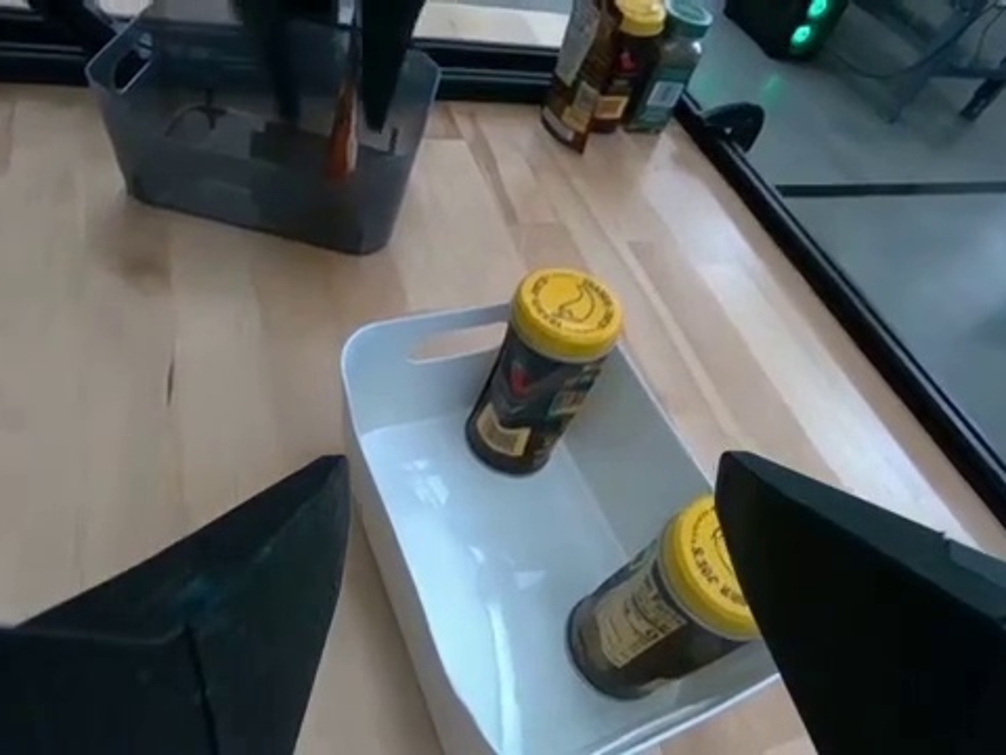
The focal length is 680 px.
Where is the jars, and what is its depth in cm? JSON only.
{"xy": [545, 365], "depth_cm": 30.4}
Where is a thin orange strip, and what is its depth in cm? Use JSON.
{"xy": [342, 131], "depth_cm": 40.7}
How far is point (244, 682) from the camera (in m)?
0.070
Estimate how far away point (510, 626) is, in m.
0.318
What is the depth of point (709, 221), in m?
0.578
